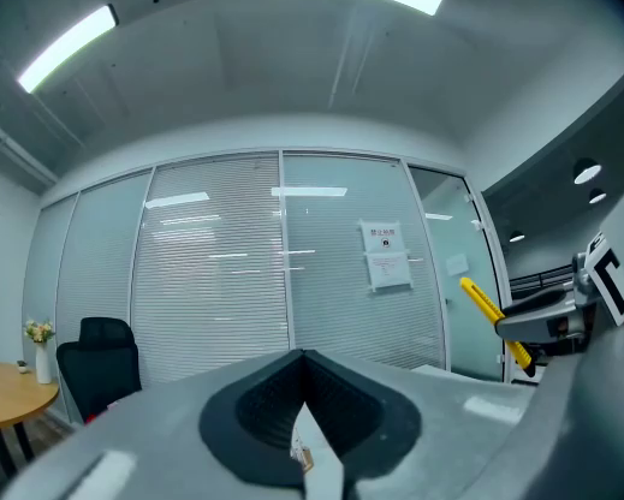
(1) which is deeper the spot at pixel (427, 335) or the spot at pixel (337, 170)
Tell me briefly.
Solution: The spot at pixel (337, 170), I'd say.
(2) which is deeper the spot at pixel (468, 216) or the spot at pixel (344, 215)
Tell me briefly.
Solution: The spot at pixel (468, 216), I'd say.
(3) which is deeper the spot at pixel (135, 216) or the spot at pixel (235, 140)
Tell me briefly.
Solution: The spot at pixel (235, 140), I'd say.
(4) Need depth of the spot at pixel (388, 218) from the camera. Tell me briefly.
Solution: Its depth is about 4.2 feet.
